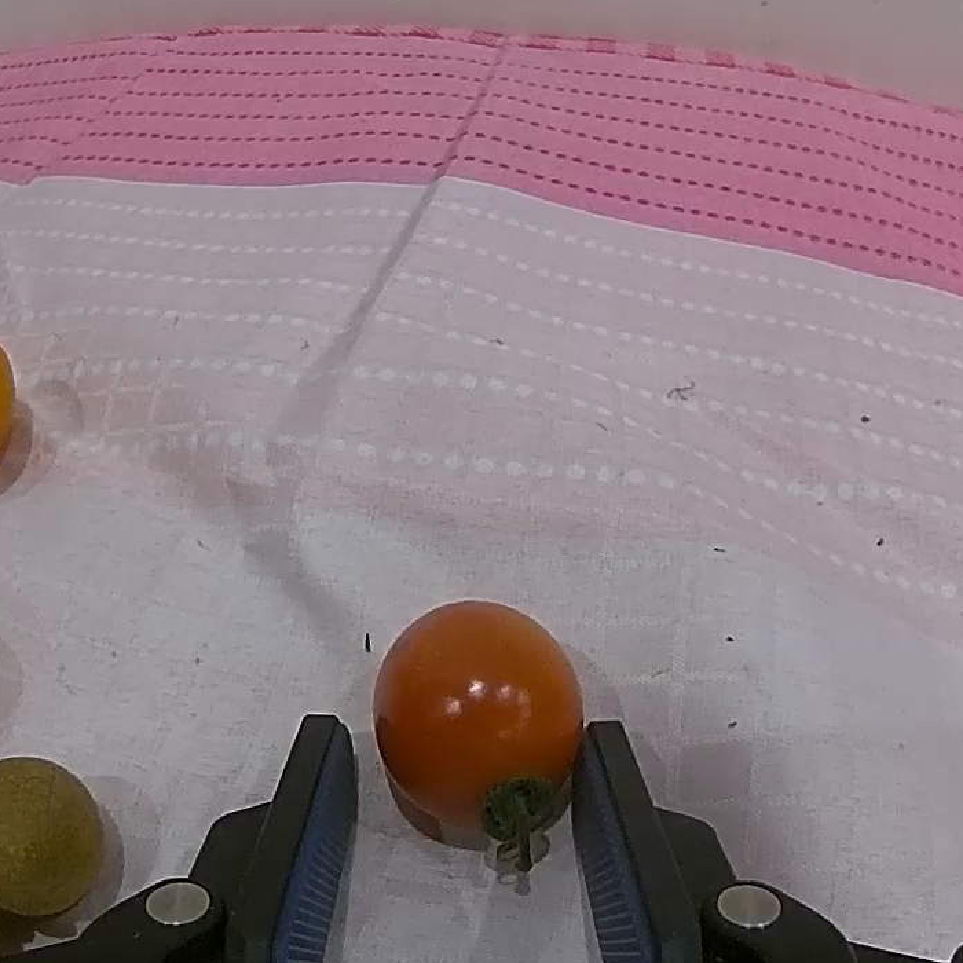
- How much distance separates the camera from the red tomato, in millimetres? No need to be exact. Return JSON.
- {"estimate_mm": 104}
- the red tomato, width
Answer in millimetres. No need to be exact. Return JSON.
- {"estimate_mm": 28}
